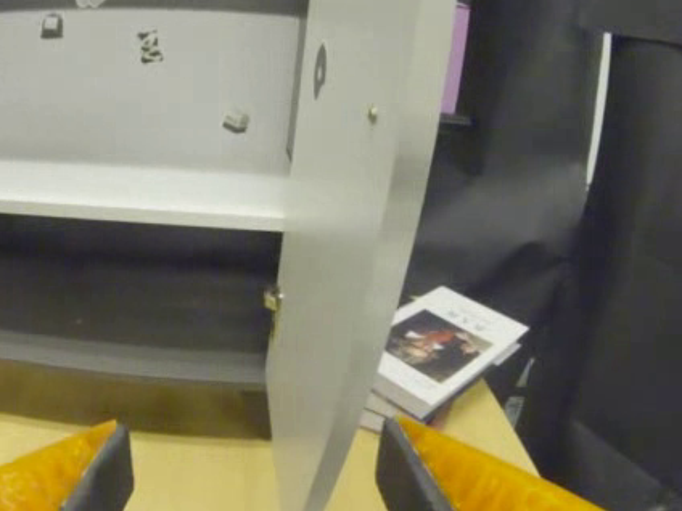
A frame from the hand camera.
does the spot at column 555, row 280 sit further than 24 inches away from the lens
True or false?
True.
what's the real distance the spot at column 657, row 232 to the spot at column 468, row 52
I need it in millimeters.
515 millimeters.
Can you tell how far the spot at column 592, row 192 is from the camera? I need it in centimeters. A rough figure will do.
97 centimeters.
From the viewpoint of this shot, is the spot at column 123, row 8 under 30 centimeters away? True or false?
False.
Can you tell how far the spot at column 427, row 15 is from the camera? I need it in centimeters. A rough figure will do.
17 centimeters.
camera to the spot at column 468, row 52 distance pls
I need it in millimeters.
904 millimeters.
